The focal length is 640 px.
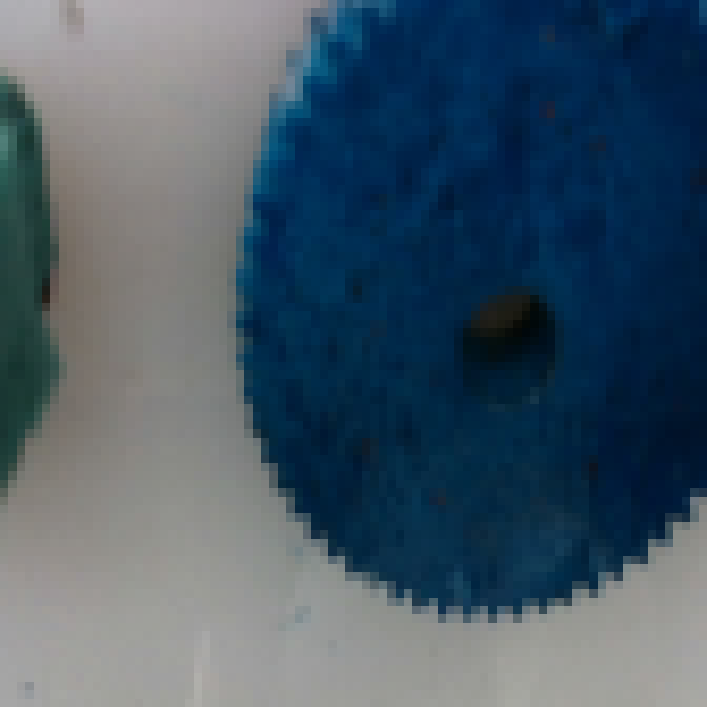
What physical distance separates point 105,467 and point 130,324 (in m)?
0.06

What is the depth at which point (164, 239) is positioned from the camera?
204 mm

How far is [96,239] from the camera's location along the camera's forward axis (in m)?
0.20

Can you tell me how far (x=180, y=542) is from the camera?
248mm

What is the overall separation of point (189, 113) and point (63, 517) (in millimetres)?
168

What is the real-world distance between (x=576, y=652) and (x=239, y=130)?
0.871 feet

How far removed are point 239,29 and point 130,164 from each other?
0.181ft

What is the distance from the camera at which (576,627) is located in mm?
268

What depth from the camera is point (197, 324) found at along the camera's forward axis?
0.707ft

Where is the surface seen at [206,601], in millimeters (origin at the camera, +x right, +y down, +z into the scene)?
(-65, 107, 260)

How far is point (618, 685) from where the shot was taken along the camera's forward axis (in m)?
0.28

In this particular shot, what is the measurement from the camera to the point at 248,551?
24.8cm

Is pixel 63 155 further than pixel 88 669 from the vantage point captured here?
No

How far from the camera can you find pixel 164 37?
180 millimetres

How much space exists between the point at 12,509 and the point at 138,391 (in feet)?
0.28

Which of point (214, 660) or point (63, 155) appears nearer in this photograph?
point (63, 155)

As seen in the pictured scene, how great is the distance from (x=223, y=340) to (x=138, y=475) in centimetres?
6.7

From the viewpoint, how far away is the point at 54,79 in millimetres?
185

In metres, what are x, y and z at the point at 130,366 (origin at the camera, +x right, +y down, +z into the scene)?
(-0.081, 0.004, 0.221)

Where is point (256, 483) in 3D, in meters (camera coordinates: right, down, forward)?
(-0.038, 0.049, 0.237)

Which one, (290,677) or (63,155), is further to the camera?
(290,677)
